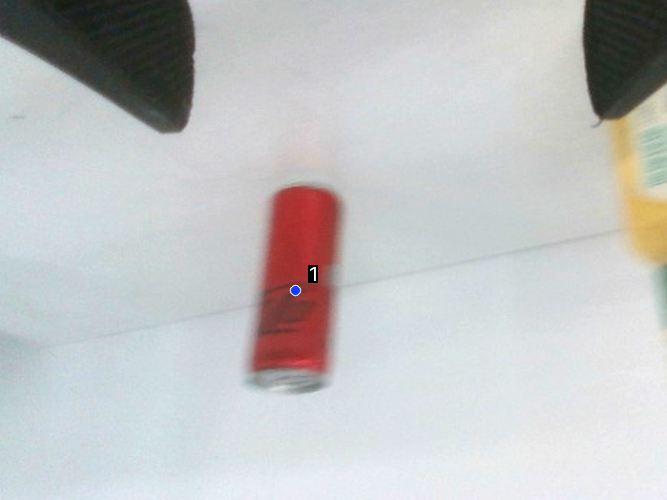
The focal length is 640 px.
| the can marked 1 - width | 49 mm |
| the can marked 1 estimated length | 149 mm |
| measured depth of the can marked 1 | 439 mm |
